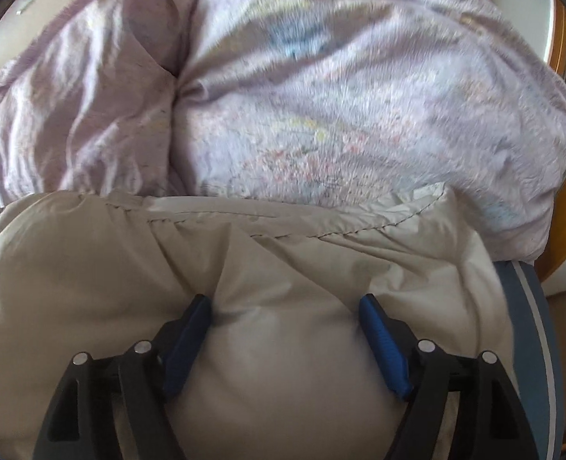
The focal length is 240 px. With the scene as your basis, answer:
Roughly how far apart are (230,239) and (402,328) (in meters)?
0.095

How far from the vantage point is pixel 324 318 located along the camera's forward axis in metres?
0.103

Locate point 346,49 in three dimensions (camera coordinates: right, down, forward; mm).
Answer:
(49, -144, 145)

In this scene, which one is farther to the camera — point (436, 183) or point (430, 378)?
point (436, 183)

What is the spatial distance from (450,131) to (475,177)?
0.154 ft

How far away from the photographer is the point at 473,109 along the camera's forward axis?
13.1cm

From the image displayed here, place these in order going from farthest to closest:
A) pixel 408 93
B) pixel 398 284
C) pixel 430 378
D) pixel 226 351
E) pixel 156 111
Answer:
pixel 156 111 > pixel 408 93 > pixel 398 284 > pixel 226 351 > pixel 430 378

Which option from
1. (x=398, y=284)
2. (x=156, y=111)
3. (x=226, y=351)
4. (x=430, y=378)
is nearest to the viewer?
(x=430, y=378)

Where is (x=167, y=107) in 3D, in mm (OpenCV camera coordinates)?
(-113, -120, 193)

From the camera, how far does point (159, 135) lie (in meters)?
0.190

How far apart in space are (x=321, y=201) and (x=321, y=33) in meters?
0.140

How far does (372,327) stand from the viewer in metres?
0.093

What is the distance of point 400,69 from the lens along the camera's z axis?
142 millimetres

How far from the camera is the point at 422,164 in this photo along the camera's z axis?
0.517 feet

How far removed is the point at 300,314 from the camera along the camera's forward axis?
0.102m

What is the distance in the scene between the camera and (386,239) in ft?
0.444

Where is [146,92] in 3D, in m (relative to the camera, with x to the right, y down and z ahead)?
(-0.132, -0.134, 0.177)

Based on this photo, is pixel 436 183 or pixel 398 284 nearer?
pixel 398 284

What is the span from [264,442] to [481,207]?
0.243 meters

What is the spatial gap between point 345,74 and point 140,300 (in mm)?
209

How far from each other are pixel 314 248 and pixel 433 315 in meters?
0.075

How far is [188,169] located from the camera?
20.7 centimetres
